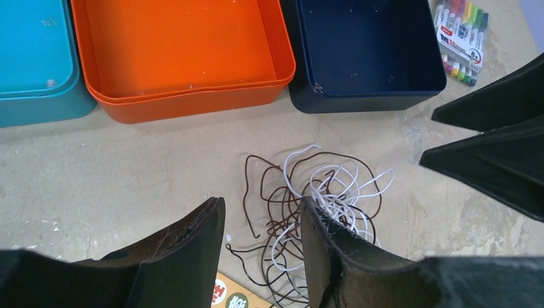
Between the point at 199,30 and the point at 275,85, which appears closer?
the point at 275,85

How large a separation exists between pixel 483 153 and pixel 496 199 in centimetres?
3.3

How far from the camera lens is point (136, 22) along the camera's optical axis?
287 mm

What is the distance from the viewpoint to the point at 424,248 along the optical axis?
0.35 meters

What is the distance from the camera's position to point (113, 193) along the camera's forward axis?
0.26m

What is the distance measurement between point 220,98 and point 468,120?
23.0cm

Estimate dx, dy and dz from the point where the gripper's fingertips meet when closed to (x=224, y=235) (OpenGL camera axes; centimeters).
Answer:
(-4.4, -5.5, -13.0)

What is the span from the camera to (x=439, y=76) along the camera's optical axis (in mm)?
337

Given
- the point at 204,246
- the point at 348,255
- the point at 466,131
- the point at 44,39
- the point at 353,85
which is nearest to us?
the point at 348,255

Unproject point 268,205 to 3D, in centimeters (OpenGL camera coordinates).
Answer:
(-0.8, -5.3, -29.7)

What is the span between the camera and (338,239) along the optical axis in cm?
8.8

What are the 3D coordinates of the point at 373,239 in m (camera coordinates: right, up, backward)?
(0.116, -0.099, -0.328)

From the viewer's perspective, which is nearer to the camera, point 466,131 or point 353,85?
point 353,85

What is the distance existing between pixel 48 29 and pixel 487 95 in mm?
403

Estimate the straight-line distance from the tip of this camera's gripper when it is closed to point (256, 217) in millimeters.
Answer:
149

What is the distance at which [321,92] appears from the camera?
279 mm

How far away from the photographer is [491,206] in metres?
0.40

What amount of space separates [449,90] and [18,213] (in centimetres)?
53.3

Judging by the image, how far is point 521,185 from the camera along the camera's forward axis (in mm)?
180

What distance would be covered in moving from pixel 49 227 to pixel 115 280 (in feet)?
0.84

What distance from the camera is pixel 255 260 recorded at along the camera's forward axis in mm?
283

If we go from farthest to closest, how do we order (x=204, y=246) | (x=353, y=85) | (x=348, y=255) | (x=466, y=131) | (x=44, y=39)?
(x=466, y=131) → (x=353, y=85) → (x=44, y=39) → (x=204, y=246) → (x=348, y=255)

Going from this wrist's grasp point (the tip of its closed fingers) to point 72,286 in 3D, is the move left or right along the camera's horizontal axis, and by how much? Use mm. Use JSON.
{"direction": "left", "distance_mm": 23}

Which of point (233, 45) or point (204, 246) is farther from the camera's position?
point (233, 45)

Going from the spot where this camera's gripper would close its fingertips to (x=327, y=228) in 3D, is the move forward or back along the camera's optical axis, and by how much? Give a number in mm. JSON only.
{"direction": "back", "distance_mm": 51}

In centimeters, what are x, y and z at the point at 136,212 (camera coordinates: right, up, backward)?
(-13.1, -5.2, -25.8)

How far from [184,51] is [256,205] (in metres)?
0.18
